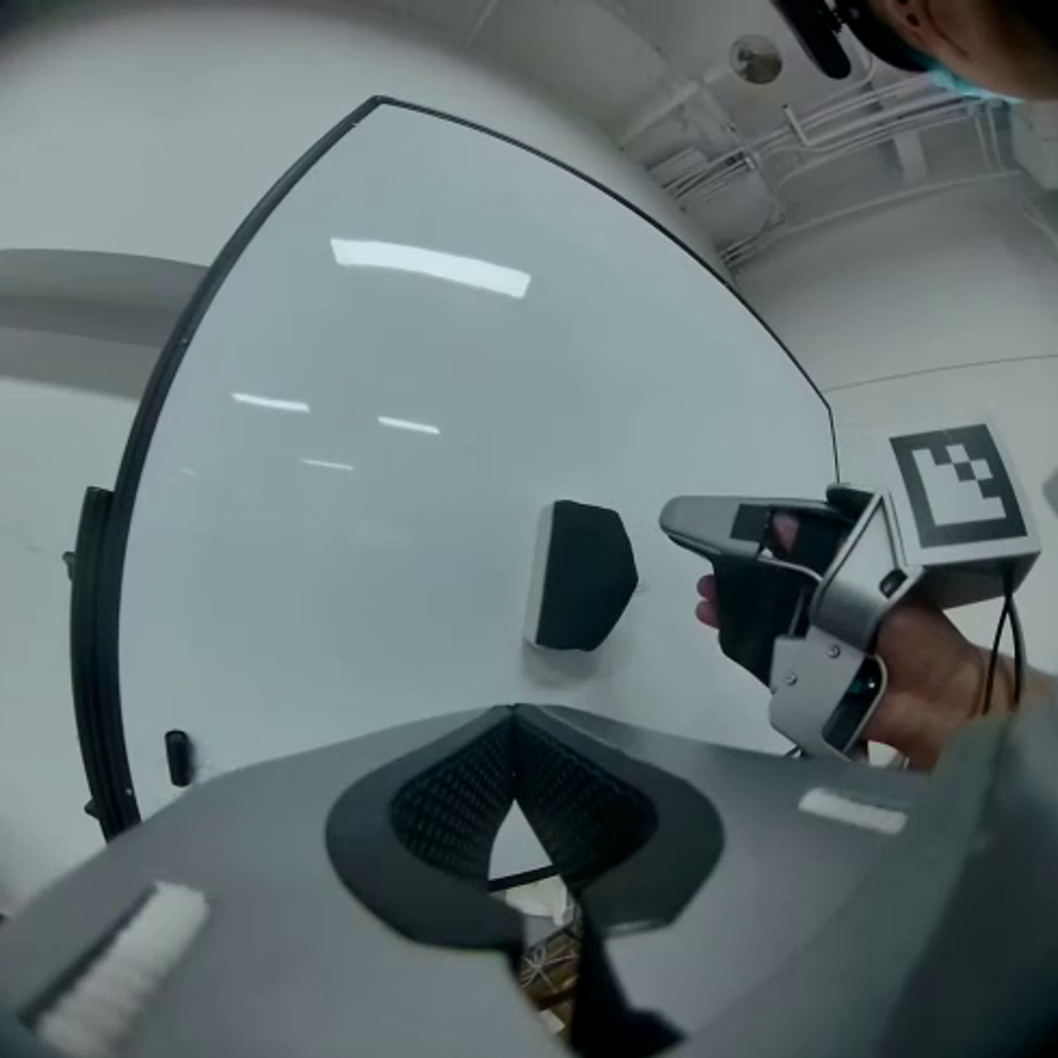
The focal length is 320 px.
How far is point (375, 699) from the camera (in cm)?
20.3
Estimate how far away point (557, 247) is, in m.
0.279
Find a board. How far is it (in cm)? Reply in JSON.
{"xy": [349, 431], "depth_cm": 20.1}
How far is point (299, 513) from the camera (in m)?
0.188
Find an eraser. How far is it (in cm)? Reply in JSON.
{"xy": [583, 576], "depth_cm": 25.0}
